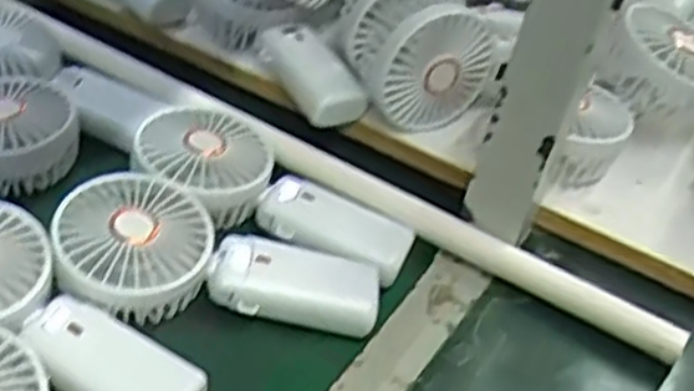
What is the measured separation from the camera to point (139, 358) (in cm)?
43.2

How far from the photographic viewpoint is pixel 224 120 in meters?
0.569

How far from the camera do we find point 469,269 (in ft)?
1.791

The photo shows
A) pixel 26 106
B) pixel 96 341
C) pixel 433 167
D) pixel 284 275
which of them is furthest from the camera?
pixel 433 167

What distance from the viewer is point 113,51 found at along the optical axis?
62.5 cm

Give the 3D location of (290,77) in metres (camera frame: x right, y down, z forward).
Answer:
(-0.039, -0.081, 0.605)

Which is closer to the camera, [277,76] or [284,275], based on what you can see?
[284,275]

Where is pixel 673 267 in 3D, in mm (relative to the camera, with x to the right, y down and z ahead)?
(197, 43, 553)

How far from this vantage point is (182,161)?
53.3 cm

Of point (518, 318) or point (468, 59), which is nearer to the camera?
point (518, 318)

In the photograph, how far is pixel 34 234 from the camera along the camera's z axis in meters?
0.465

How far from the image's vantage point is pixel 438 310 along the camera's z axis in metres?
0.519

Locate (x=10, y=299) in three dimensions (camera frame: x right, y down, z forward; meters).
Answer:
(-0.170, 0.053, 0.434)

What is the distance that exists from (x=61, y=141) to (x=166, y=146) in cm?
6.7

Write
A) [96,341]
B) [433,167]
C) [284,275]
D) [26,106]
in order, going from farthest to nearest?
[433,167], [26,106], [284,275], [96,341]

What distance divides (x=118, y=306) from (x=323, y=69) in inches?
9.44

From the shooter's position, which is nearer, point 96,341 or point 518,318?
point 96,341

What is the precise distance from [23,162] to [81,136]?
61 millimetres

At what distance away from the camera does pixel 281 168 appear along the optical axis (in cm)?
57.0

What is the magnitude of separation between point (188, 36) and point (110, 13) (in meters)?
0.076

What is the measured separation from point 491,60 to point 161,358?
310 mm

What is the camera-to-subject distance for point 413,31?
558 millimetres

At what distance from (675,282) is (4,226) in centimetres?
39.8
